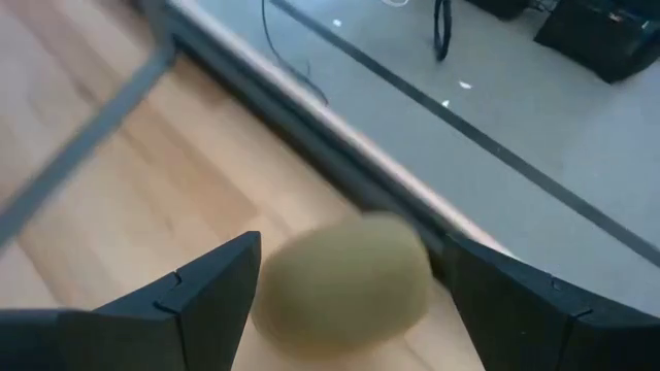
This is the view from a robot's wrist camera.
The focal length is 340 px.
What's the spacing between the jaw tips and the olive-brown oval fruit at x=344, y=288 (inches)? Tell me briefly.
The separation between the fingertips and the olive-brown oval fruit at x=344, y=288 measures 0.6 inches.
